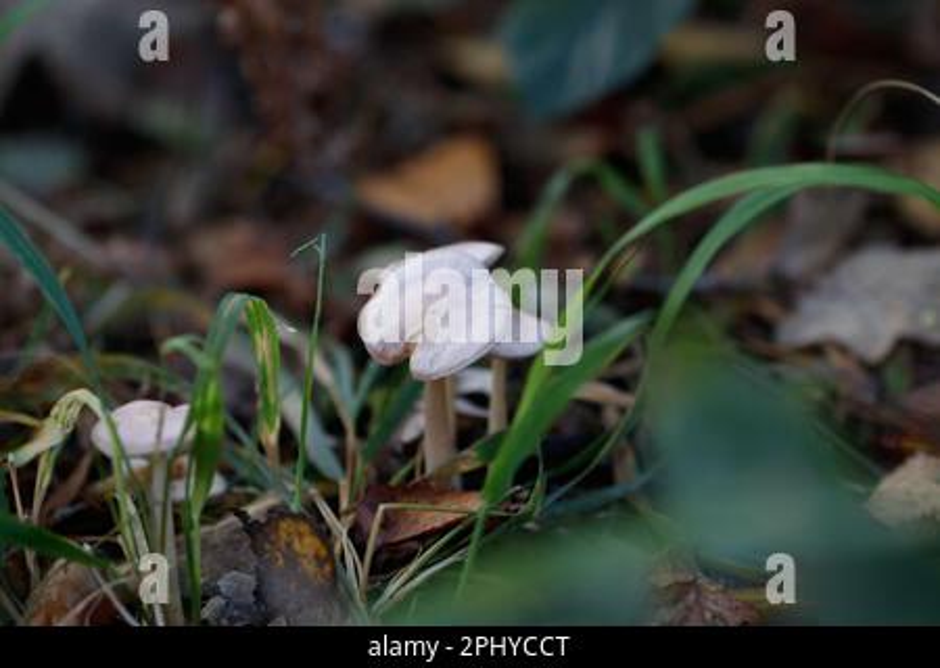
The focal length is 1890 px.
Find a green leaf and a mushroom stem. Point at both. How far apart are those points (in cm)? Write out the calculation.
Green leaf: pixel (556, 401), depth ~ 38.2 cm
Mushroom stem: pixel (166, 529), depth ~ 38.5 cm
Gap in the image plane ~ 8.4 cm
Depth gap = 38.5 - 38.2 = 0.3 cm
Total distance = sqrt(gap in the image plane**2 + depth gap**2) = sqrt(8.4**2 + 0.3**2) = 8.4 cm
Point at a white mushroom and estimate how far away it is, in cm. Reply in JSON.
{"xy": [437, 326], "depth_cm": 37.9}
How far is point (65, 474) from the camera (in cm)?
44.7
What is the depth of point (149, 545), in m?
0.390
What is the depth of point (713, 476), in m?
0.370
